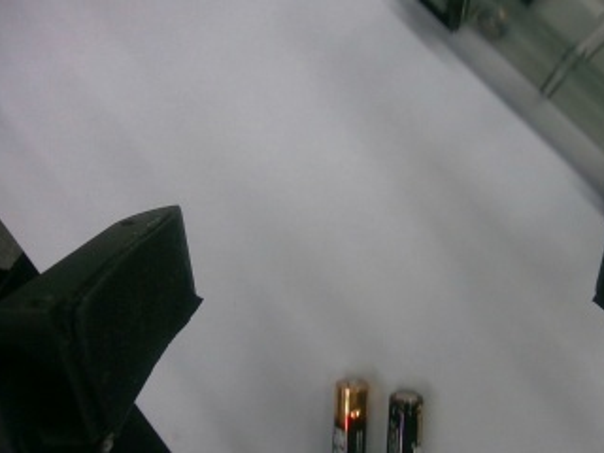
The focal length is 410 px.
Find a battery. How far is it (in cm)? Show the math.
Position in the image: (352, 387)
Endpoints: (334, 415), (364, 417)
Size in pixels = sqrt((364 - 334)^2 + (417 - 415)^2) = 30 px
Physical size ≈ 1.2 cm
Depth = focal length * physical size / size in pixels = 410 * 1.2 / 30 = 16.4 cm
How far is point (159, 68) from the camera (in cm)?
19.8
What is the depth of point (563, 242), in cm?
16.7
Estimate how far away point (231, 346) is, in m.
0.186
